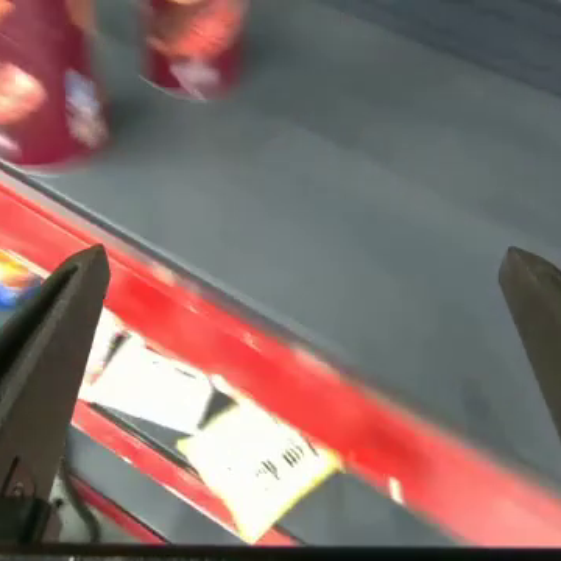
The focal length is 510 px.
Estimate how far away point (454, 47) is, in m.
0.399
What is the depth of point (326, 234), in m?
0.268
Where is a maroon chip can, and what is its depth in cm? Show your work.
Position in the image: (194, 25)
Edges: (145, 49), (240, 49)
Size in pixels = 240 - 145 = 95 px
True size: about 5.8 cm
Depth = focal length * true size / size in pixels = 510 * 5.8 / 95 = 31.1 cm
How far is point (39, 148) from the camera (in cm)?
26.2
